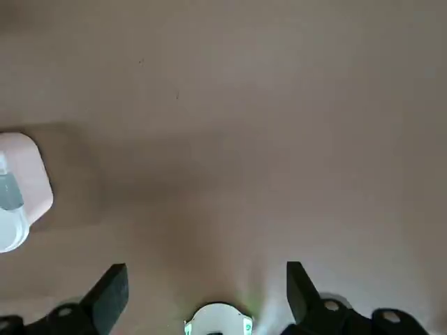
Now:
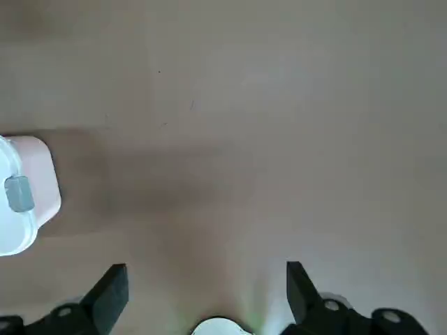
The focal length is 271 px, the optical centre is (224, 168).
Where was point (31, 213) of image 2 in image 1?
[21, 210]
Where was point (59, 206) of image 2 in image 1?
[51, 202]
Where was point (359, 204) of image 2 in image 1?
[353, 187]
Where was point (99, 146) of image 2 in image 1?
[87, 139]
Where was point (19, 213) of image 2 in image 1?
[9, 211]
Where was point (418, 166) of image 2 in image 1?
[412, 146]
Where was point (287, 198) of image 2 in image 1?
[280, 184]
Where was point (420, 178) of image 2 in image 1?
[414, 158]
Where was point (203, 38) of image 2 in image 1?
[187, 22]
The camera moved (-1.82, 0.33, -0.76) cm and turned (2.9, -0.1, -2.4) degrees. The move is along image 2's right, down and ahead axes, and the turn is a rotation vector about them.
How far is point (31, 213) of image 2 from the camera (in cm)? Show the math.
Same point in image 1: (21, 210)
Lens distortion: small
Corrected for the turn = (21, 210) rotated by (-2.9, 0.1, 2.4) degrees = (18, 215)
Disparity in x = 18 - 31 = -13 px
Pixels from centre = 18 - 224 = -206 px
Depth = (focal length × move right - pixels from centre × move ahead) / disparity = (271 × (-1.82) - (-206) × (-0.76)) / (-13) = (-493.22 - 156.56) / (-13) = -649.78 / (-13) = 50.0 cm
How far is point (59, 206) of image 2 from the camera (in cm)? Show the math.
Same point in image 1: (51, 202)
Lens distortion: small
Corrected for the turn = (51, 202) rotated by (-2.9, 0.1, 2.4) degrees = (49, 209)
Disparity in x = 49 - 59 = -10 px
Pixels from centre = 49 - 224 = -175 px
Depth = (focal length × move right - pixels from centre × move ahead) / disparity = (271 × (-1.82) - (-175) × (-0.76)) / (-10) = (-493.22 - 133) / (-10) = -626.22 / (-10) = 62.6 cm
